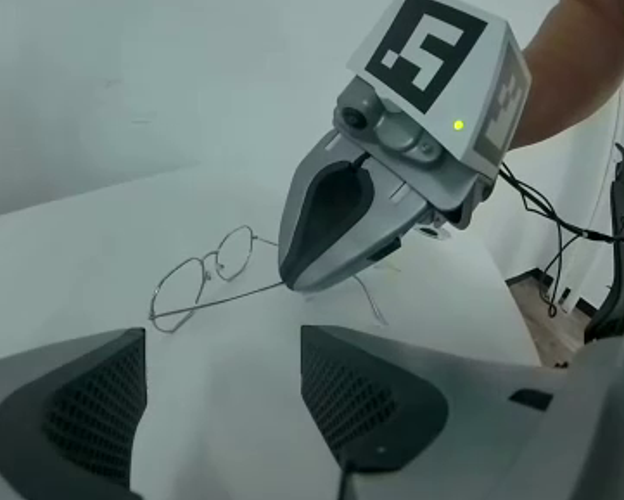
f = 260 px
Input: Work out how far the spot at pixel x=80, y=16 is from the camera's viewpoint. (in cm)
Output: 28.5 cm
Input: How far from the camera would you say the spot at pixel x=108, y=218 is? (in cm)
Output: 26.5 cm
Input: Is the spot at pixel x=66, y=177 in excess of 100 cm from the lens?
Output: no
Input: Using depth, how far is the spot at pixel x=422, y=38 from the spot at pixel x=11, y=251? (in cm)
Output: 38.2 cm
